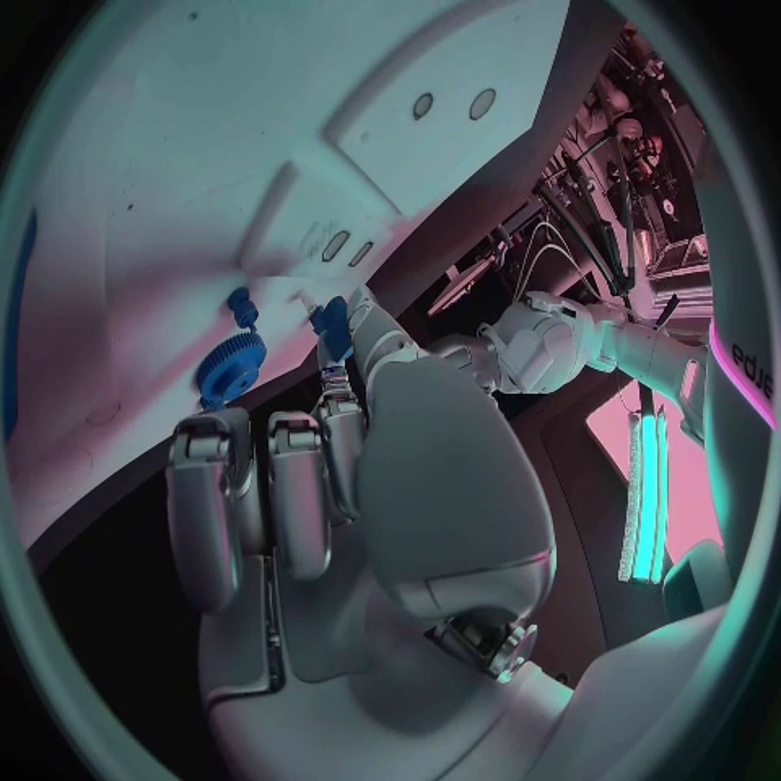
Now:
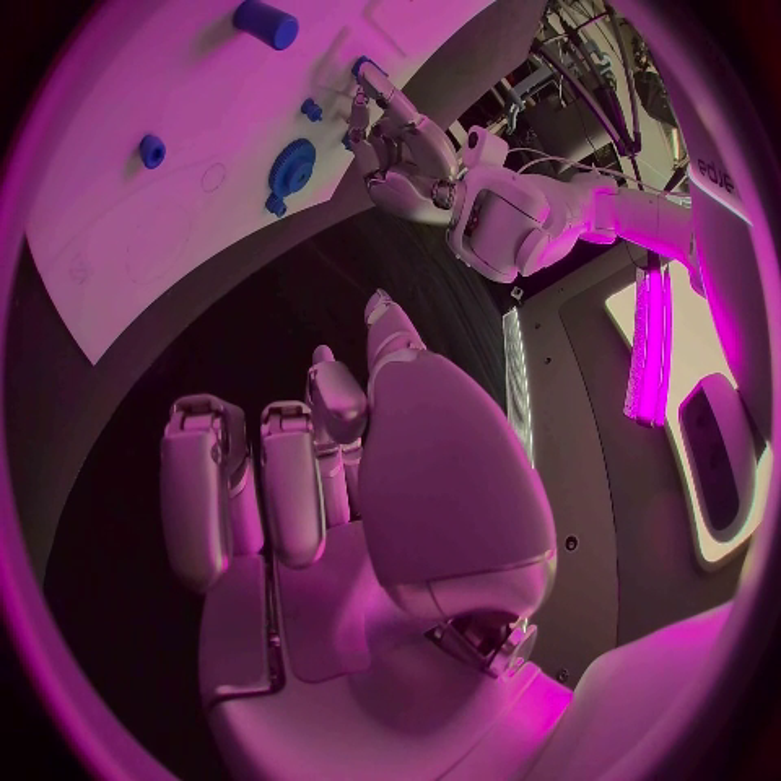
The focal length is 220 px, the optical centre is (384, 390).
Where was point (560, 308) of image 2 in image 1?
[541, 431]
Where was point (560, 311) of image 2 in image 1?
[541, 435]
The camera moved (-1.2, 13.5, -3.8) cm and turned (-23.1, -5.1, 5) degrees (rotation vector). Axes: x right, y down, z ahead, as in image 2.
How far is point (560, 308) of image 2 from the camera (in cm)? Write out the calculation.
Same point in image 1: (541, 431)
Lens distortion: too large to triangulate
Estimated depth ≈ 199.9 cm
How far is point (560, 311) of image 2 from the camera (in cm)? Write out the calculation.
Same point in image 1: (541, 435)
Lens distortion: too large to triangulate
Estimated depth ≈ 197.5 cm
